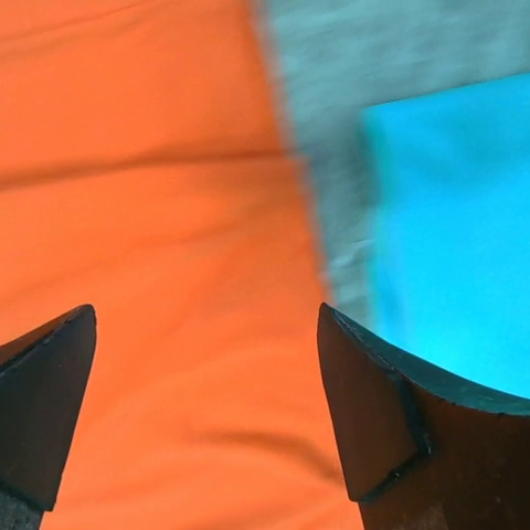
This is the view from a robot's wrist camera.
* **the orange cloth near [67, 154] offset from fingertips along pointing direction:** 10.4 cm
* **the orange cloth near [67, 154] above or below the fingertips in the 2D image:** above
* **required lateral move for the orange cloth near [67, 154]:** left
